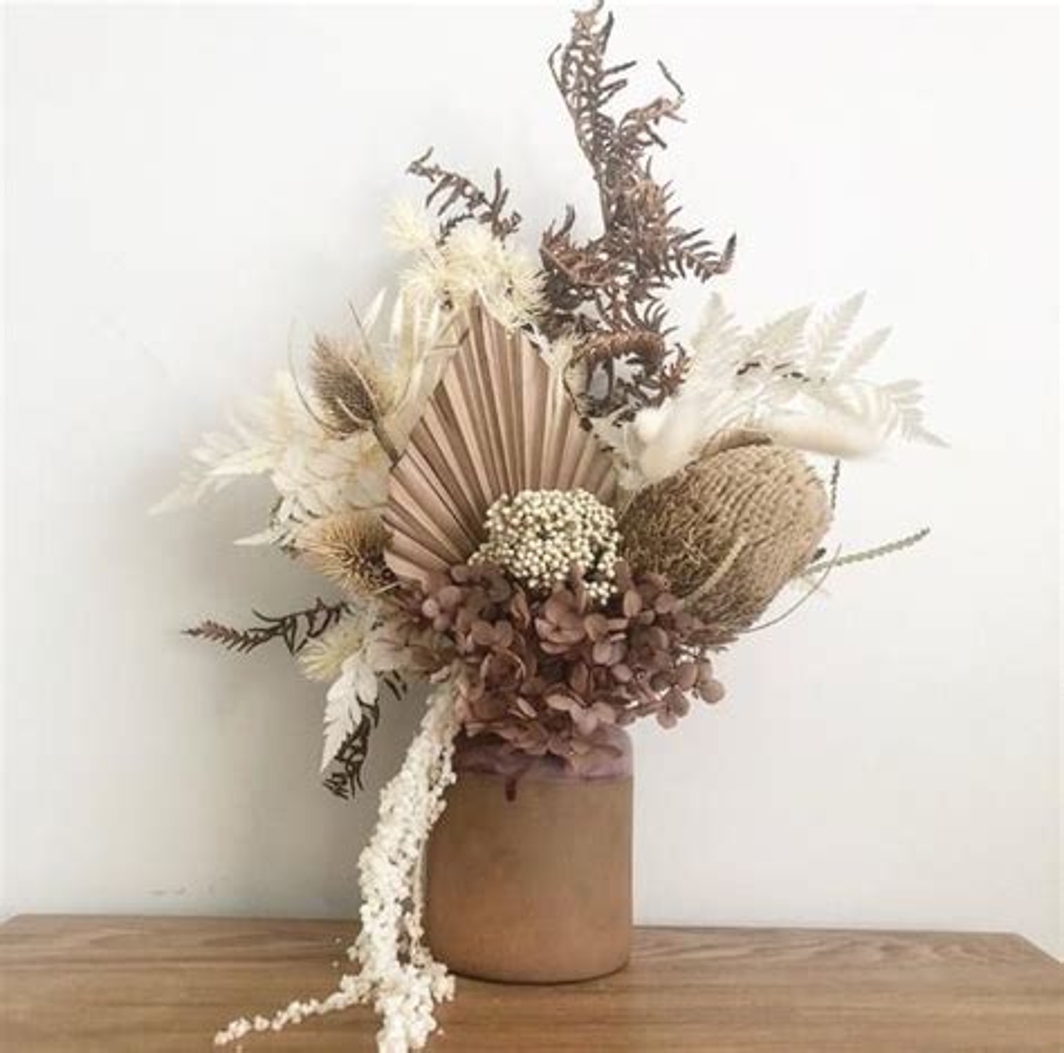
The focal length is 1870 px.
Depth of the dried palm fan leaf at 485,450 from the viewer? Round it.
The dried palm fan leaf at 485,450 sits about 45 in away.

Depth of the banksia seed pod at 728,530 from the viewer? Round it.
The banksia seed pod at 728,530 sits about 43 in away.

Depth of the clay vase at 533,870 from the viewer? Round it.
The clay vase at 533,870 sits about 45 in away.

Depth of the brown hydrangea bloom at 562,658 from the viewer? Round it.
The brown hydrangea bloom at 562,658 sits about 43 in away.

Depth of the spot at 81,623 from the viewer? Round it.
The spot at 81,623 sits about 52 in away.

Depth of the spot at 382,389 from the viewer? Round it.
The spot at 382,389 sits about 45 in away.

